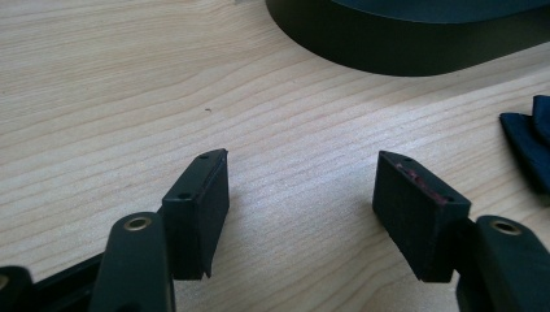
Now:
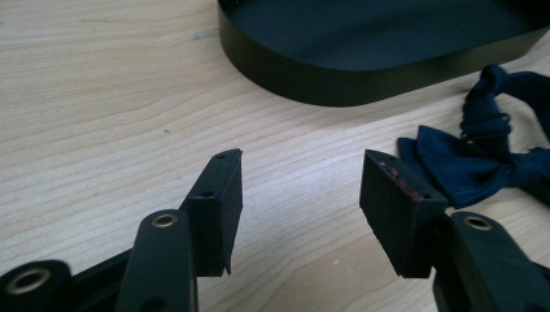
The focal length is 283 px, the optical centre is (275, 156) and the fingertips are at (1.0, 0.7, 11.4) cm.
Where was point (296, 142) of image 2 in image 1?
[366, 121]
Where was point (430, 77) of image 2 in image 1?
[536, 34]
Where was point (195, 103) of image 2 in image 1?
[240, 76]
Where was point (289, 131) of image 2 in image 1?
[357, 108]
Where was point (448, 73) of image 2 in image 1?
out of view
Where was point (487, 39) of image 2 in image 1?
out of view
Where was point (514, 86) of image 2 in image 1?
out of view
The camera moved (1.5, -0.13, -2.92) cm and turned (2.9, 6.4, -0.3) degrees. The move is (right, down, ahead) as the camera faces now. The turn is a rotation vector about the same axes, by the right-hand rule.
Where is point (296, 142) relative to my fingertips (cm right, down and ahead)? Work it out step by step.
In image 1: (366, 121)
Lens distortion: small
With the camera's turn undone = (366, 121) rotated by (-2.9, -6.4, 0.3) degrees = (332, 137)
Parallax in x = 332 − 296 = 36 px
Pixels from centre = 332 − 275 = 57 px
Depth = (focal length × move right − pixels from centre × move ahead) / parallax = (283 × 1.5 − 57 × (-2.92)) / 36 = (424.5 − (-166.44)) / 36 = 590.94 / 36 = 16.4 cm
Right of the camera = (x − centre x) × depth / focal length = (296 − 275) × 16.4 / 283 = 1.2 cm
Down from the camera = (y − centre y) × depth / focal length = (142 − 156) × 16.4 / 283 = -0.8 cm
From the fingertips = (right, down, depth) − fingertips = (1.2, -0.8, 16.4) − (1.0, 0.7, 11.4) = (0.2, -1.5, 5.0) cm
Between the fingers? no
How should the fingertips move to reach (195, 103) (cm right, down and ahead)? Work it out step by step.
In image 1: (240, 76)
Lens distortion: small
With the camera's turn undone = (240, 76) rotated by (-2.9, -6.4, 0.3) degrees = (208, 90)
Parallax in x = 208 − 195 = 13 px
Pixels from centre = 208 − 275 = -67 px
Depth = (focal length × move right − pixels from centre × move ahead) / parallax = (283 × 1.5 − (-67) × (-2.92)) / 13 = (424.5 − 195.64) / 13 = 228.86 / 13 = 17.6 cm
Right of the camera = (x − centre x) × depth / focal length = (195 − 275) × 17.6 / 283 = -5.0 cm
Down from the camera = (y − centre y) × depth / focal length = (103 − 156) × 17.6 / 283 = -3.3 cm
From the fingertips = (right, down, depth) − fingertips = (-5.0, -3.3, 17.6) − (1.0, 0.7, 11.4) = (-6.0, -4.0, 6.2) cm
Between the fingers? no
